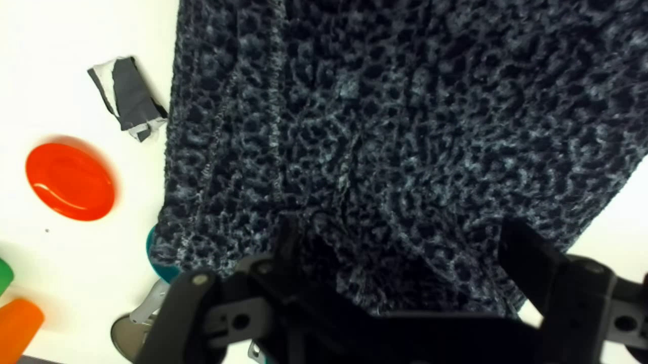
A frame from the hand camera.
- farther of the surface at [508, 65] and the surface at [294, 141]: the surface at [294, 141]
- distance from camera to the surface at [136, 214]: 0.418 metres
- closer to viewer the surface at [493, 290] vs the surface at [453, 47]: the surface at [453, 47]
- straight-line distance the surface at [568, 170] to the surface at [508, 65]: 0.079 metres
- the surface at [263, 134] camera depth: 0.238 metres
- the surface at [568, 170] z-depth: 0.225 metres
- Euclidean the surface at [136, 214]–the surface at [263, 134]: 0.258 metres
